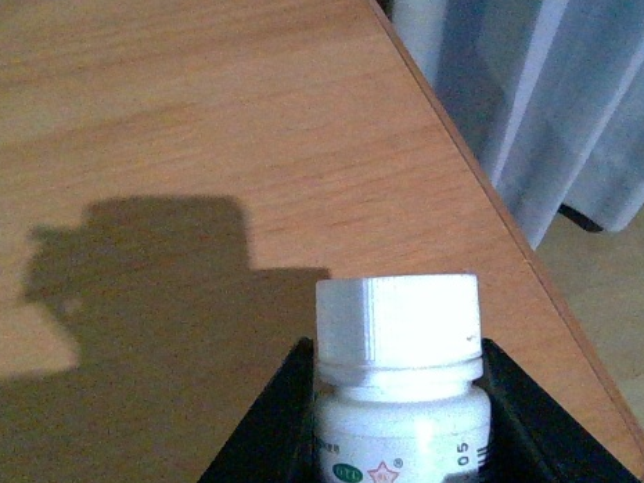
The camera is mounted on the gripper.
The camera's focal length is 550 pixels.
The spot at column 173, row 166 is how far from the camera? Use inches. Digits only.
7.8
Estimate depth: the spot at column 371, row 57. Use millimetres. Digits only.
226
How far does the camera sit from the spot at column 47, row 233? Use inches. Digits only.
7.2
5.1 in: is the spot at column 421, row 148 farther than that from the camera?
yep
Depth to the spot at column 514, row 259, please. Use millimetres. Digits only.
171
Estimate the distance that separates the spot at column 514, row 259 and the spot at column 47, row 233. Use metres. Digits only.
0.150
